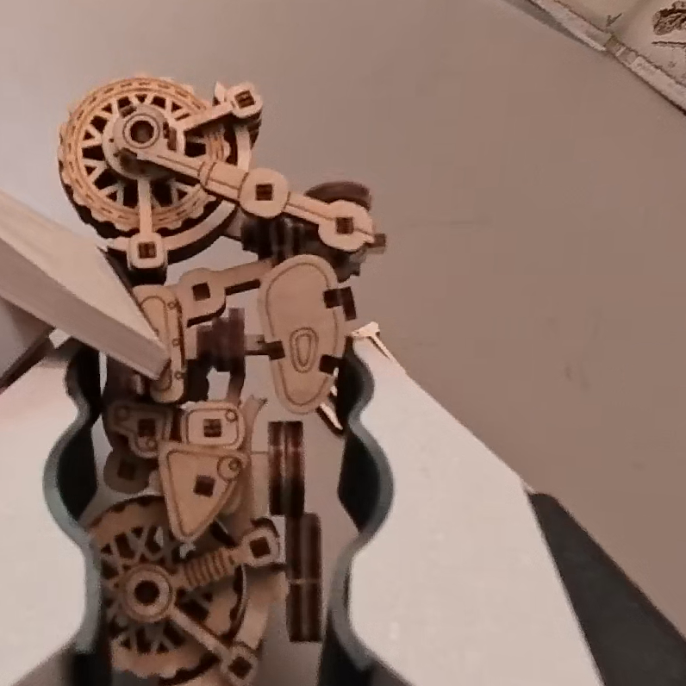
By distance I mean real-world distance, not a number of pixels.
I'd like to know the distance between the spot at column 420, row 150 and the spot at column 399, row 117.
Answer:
20 mm.
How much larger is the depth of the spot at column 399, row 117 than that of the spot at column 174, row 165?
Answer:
191 mm.
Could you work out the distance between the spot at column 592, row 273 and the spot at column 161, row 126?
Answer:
210 mm.
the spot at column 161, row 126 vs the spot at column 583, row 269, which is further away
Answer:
The spot at column 583, row 269.
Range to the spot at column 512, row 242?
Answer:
294 mm.
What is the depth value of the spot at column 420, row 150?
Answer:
310 mm.
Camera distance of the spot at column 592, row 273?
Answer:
296 mm.
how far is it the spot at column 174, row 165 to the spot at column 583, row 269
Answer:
209 mm.
